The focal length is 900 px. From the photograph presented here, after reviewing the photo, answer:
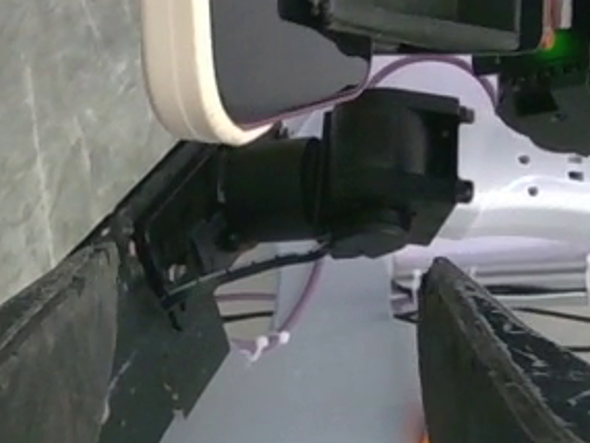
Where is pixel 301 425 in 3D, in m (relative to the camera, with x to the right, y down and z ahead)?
(0.005, 0.145, 0.648)

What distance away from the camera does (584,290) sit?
2.658 feet

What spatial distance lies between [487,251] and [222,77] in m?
0.735

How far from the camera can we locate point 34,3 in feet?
1.343

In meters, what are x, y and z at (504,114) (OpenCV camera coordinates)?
(0.084, -0.043, 0.357)

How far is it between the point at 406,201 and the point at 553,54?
6.02 inches

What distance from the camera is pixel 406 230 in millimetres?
485

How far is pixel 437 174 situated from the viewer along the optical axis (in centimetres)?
47.4

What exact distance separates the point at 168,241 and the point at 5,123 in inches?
4.92

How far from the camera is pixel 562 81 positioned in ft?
1.094

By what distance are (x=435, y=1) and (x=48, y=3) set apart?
0.866 ft

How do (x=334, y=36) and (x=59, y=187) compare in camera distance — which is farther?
(x=59, y=187)

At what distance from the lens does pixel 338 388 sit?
717 millimetres

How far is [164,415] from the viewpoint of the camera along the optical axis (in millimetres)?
481

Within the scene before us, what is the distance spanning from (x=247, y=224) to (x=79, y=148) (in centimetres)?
12.5

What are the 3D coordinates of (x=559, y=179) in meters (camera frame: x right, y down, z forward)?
(0.142, -0.023, 0.478)

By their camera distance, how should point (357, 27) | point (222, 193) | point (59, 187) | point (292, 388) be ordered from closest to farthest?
point (357, 27)
point (59, 187)
point (222, 193)
point (292, 388)

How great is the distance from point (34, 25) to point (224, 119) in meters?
0.296

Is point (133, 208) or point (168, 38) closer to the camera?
point (168, 38)

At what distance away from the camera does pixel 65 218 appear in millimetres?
421

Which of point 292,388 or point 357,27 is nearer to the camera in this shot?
point 357,27

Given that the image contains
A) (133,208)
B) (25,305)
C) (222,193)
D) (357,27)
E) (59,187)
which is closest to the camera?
(25,305)

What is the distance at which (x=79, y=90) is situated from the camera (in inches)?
17.25
